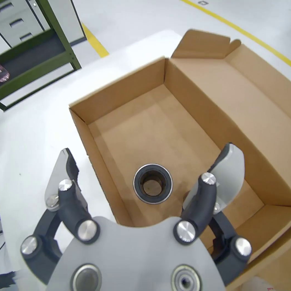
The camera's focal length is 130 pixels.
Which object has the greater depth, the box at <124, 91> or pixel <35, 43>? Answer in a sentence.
Of the box at <124, 91> and pixel <35, 43>, the one with the larger depth is pixel <35, 43>.
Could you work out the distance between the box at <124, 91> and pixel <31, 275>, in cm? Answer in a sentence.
Between the box at <124, 91> and pixel <31, 275>, the distance is 29.5 centimetres.
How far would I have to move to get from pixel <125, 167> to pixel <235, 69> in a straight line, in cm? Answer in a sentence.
The actual distance between pixel <125, 167> and pixel <235, 69> is close to 36.2 centimetres.
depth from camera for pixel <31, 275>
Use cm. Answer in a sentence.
Pixel <31, 275> has a depth from the camera of 12.6 centimetres.
